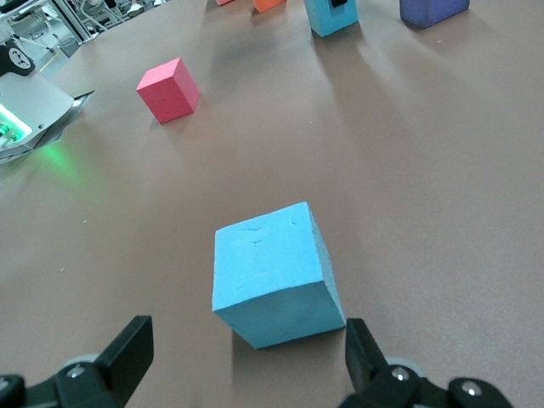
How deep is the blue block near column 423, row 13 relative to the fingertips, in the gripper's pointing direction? Approx. 256 millimetres.
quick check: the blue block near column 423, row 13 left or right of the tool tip Right.
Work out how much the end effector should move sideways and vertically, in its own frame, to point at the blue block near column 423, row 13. Right by 192 millimetres, up by 262 millimetres.
